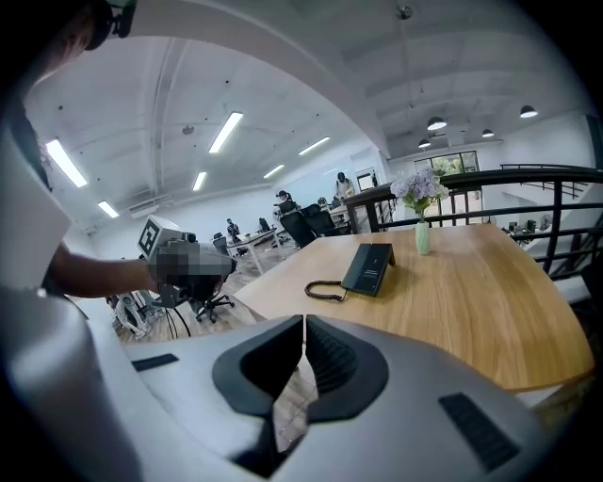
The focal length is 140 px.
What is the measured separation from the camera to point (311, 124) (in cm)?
354.2

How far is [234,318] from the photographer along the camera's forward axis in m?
1.66

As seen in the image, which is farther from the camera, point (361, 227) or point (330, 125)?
point (330, 125)

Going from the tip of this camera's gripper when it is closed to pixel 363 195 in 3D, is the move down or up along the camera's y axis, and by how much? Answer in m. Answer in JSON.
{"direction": "up", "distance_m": 0.373}

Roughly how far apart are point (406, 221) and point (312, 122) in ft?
14.36

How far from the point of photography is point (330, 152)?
4.72 meters

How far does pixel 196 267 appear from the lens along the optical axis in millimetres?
181

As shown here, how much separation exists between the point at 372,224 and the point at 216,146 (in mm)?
3127

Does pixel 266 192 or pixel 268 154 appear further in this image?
pixel 266 192

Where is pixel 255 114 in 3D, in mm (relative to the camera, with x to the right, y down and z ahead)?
(-1101, -2993, 2528)

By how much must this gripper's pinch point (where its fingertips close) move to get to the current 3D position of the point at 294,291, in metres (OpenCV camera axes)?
(-0.029, 0.136, 0.440)

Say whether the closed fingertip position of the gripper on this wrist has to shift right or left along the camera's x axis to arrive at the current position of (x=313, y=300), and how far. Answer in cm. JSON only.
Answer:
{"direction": "right", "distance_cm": 4.0}

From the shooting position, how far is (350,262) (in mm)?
624

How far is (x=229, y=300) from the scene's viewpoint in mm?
2140

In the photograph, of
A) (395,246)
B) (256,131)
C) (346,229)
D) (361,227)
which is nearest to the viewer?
(395,246)

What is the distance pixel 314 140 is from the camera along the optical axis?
4.33 metres

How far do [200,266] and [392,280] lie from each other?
50.3cm

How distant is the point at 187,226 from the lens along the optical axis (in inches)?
153.85

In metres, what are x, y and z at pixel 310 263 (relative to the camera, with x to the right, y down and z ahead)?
(0.038, 0.105, 0.761)

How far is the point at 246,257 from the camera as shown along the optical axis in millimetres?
4648

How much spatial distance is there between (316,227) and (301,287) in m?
1.51

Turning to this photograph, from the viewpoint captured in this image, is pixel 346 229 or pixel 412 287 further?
pixel 346 229

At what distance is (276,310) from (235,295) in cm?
32.1

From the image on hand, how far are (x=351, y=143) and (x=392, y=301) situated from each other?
5647 millimetres

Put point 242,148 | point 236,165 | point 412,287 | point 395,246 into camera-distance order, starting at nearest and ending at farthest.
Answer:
1. point 412,287
2. point 395,246
3. point 242,148
4. point 236,165

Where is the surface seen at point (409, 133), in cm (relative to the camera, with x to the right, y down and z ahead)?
(410.3, -429.0, 391.7)

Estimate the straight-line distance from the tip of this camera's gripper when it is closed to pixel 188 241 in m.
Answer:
0.27
